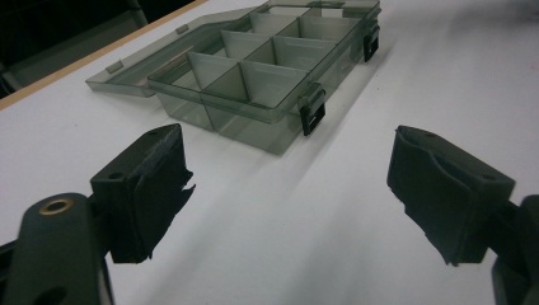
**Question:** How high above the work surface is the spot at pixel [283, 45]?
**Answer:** 1.4 inches.

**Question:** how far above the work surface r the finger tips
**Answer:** 2.3 inches.

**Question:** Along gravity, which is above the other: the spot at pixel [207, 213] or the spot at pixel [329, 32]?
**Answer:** The spot at pixel [329, 32].

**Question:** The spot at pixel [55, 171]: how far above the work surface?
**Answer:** 0.0 inches.

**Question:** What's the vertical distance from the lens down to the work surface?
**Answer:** 5.5 inches.

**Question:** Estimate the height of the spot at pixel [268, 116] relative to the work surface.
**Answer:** 1.5 inches.

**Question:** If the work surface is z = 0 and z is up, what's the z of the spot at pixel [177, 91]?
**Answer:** 1.5 inches.

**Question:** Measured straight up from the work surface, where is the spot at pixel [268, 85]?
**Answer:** 1.0 inches.

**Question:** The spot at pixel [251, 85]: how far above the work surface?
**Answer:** 0.9 inches.

